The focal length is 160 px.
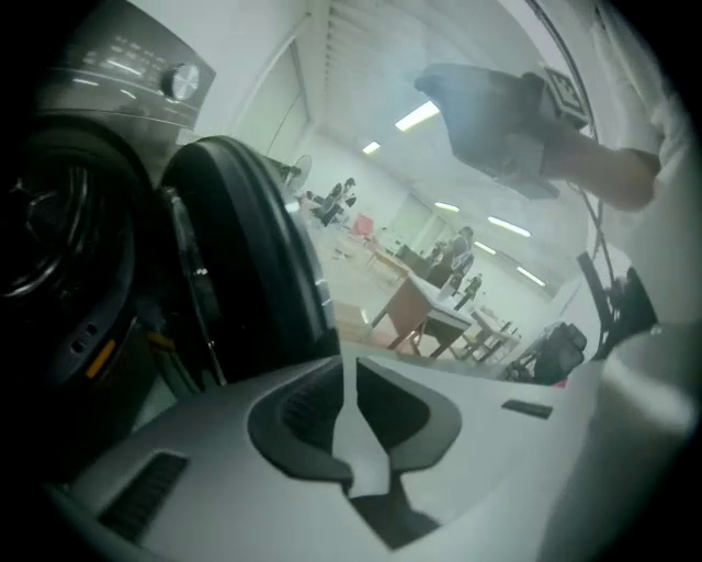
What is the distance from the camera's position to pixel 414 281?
1347 mm

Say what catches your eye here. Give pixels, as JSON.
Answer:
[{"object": "open door", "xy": [236, 251]}]

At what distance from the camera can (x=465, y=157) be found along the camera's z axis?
0.531 feet

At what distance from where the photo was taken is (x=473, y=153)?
0.483ft

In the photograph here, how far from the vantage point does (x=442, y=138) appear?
2.408 meters
